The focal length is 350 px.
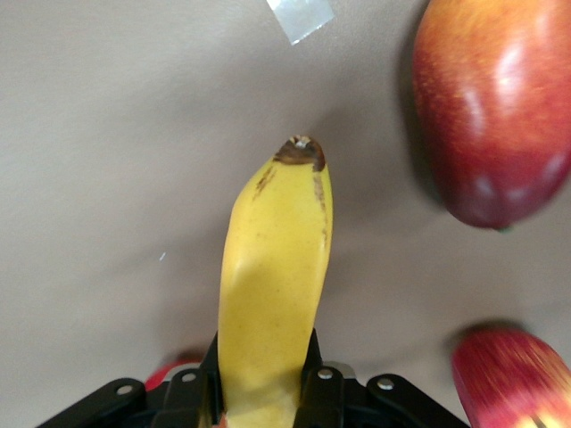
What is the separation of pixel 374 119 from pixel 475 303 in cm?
15.1

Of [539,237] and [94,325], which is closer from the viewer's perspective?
[539,237]

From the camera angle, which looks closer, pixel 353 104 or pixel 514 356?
pixel 353 104

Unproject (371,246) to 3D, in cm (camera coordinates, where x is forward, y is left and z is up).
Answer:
(21.7, -5.2, -1.8)

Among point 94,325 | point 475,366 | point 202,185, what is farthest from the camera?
point 94,325

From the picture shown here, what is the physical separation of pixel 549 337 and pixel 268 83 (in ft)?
0.879

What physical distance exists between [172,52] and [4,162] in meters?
0.115

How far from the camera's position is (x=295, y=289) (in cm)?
10.9

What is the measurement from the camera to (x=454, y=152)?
0.472 ft

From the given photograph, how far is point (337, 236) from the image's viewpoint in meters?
0.214

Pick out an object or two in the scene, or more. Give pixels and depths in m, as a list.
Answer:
- banana [275, 285]: 0.108 m

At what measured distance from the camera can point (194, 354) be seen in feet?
0.842

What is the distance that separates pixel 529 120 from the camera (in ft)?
0.416

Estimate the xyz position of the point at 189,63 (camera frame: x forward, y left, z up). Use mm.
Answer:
(168, 48, 75)

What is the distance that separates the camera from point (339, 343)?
25.4cm

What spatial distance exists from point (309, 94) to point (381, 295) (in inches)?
5.52

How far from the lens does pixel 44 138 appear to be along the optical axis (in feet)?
0.603

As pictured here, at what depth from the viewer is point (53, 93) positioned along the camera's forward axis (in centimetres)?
17.4
